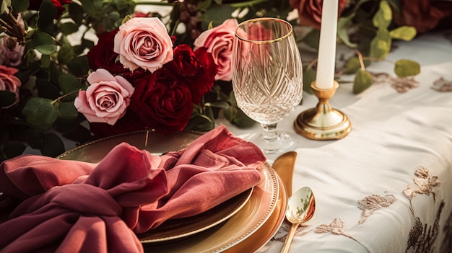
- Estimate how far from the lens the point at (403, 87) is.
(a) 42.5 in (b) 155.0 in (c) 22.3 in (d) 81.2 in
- a
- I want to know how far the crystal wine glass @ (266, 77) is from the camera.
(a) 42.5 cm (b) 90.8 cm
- b
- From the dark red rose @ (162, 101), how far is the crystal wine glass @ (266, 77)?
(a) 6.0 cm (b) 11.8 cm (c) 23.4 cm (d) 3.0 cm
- b
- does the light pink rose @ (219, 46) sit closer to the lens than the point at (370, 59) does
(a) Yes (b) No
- a
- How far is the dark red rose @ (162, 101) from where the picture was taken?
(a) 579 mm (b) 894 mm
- b
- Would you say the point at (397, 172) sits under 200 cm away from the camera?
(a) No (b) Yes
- b
